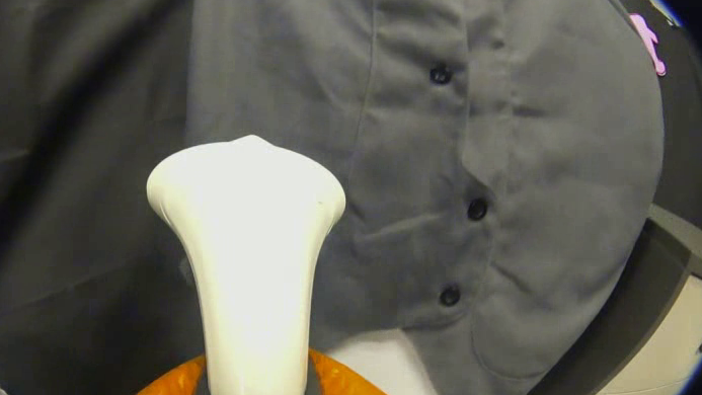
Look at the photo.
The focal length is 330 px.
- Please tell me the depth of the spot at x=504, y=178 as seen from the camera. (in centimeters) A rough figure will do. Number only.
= 23
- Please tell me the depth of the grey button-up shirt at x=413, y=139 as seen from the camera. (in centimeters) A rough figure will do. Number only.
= 25
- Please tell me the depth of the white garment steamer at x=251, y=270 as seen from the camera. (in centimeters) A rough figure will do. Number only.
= 11
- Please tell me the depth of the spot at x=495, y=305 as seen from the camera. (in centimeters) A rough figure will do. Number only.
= 24
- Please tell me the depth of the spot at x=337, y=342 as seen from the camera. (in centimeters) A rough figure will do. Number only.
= 29
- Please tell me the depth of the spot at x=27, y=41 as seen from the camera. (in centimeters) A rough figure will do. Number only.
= 36
